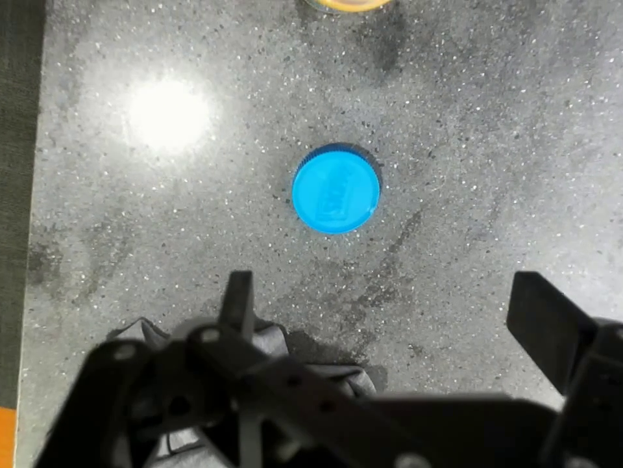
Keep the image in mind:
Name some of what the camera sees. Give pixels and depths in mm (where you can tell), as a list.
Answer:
- blue lid (335, 192): 391 mm
- counter (475, 169): 407 mm
- jar (350, 6)
- towel (270, 340): 452 mm

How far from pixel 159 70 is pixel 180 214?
118 mm

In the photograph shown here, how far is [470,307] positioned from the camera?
462 millimetres

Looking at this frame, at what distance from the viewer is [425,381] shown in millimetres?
496

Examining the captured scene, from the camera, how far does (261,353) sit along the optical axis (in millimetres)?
105

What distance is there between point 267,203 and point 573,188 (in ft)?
0.859

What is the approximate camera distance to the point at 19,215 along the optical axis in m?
1.389

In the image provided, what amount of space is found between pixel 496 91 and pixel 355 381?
29.4cm

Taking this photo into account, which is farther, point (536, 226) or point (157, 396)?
point (536, 226)

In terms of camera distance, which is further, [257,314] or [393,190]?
[257,314]

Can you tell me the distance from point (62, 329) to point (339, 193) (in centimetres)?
29.9

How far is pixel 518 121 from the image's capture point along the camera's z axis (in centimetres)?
39.2

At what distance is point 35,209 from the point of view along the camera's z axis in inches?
15.78

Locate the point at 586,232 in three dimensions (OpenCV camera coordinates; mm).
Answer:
(243, -1, 434)

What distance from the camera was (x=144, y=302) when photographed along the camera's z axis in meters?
0.444

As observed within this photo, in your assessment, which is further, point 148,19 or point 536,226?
point 536,226

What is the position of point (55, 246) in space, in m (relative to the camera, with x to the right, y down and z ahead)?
(-0.229, 0.011, 0.416)

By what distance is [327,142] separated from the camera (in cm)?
39.0
